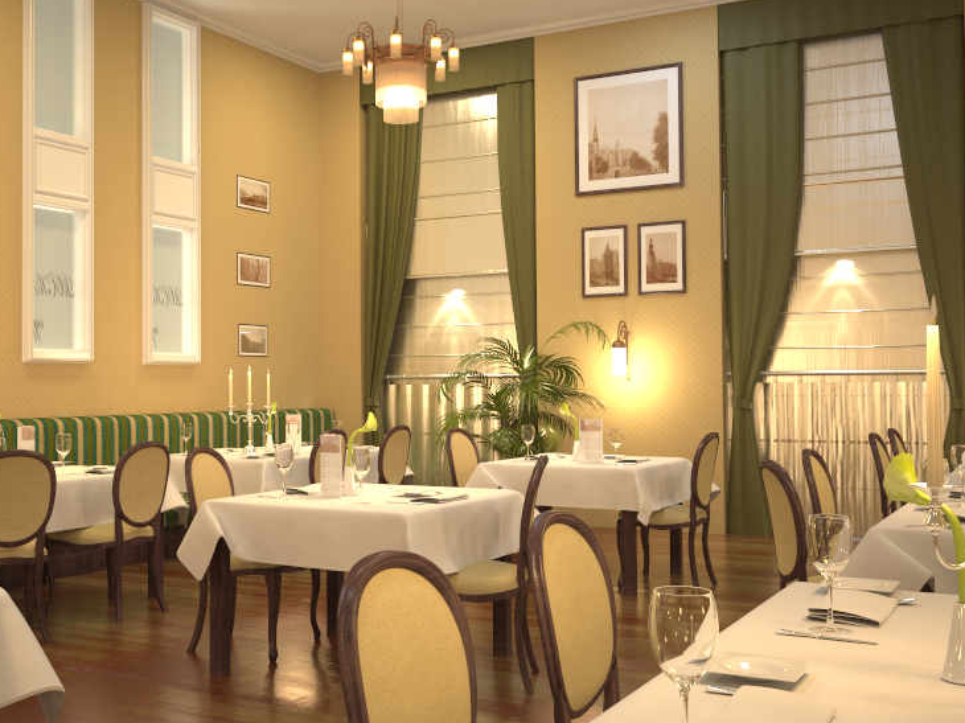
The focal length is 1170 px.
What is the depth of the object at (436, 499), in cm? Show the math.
Endpoints: (409, 500), (467, 498)
Real span ≈ 25.0 cm
Span in pixels = √((467 − 409)² + (500 − 498)²) = 58 px
Depth = focal length × real span / span in pixels = 1170 × 25.0 / 58 = 504.3 cm
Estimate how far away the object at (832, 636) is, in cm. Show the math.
Endpoints: (777, 630), (877, 642)
Real span ≈ 19.5 cm
Span in pixels = √((877 − 777)² + (642 − 630)²) = 101 px
Depth = focal length × real span / span in pixels = 1170 × 19.5 / 101 = 225.9 cm
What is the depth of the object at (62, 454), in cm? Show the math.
Endpoints: (62, 433), (62, 474)
Real span ≈ 23.1 cm
Span in pixels = 474 − 433 = 41 px
Depth = focal length × real span / span in pixels = 1170 × 23.1 / 41 = 659.2 cm
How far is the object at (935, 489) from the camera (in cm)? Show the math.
Endpoints: (930, 450), (928, 528)
Real span ≈ 26.7 cm
Span in pixels = √((930 − 928)² + (528 − 450)²) = 78 px
Depth = focal length × real span / span in pixels = 1170 × 26.7 / 78 = 400.5 cm
